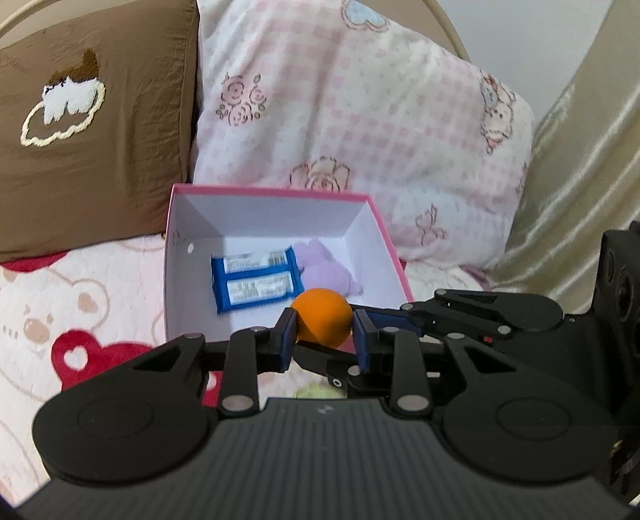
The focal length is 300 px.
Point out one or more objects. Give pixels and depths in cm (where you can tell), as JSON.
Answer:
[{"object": "bear-and-heart bedsheet", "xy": [60, 320]}, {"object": "open pink box", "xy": [272, 191], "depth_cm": 38.2}, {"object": "orange ball", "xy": [322, 315], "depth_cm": 14.8}, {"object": "pink checked pillow", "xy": [360, 112], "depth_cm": 38.7}, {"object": "brown pillow", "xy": [92, 140], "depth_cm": 27.4}]

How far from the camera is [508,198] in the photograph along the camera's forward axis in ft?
1.683

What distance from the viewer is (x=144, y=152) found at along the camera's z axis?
31.7 centimetres

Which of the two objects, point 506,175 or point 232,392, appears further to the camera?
point 506,175

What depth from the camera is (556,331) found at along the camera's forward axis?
12.3 centimetres

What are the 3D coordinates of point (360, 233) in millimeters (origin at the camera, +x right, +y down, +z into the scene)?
(58, -21, 467)

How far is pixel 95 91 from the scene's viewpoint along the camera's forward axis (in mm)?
252

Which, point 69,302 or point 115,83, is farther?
point 69,302

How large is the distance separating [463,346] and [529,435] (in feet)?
0.137

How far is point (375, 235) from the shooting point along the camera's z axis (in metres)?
0.430

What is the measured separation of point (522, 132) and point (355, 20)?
37.7cm

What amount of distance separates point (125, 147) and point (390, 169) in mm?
385

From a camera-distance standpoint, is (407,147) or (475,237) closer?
(407,147)

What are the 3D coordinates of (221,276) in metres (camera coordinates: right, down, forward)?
(-0.135, 0.040, 0.380)

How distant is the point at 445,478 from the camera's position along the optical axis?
0.037 metres

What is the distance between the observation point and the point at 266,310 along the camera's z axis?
393 mm

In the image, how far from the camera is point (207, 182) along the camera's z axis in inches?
15.52

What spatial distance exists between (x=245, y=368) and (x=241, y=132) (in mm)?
348
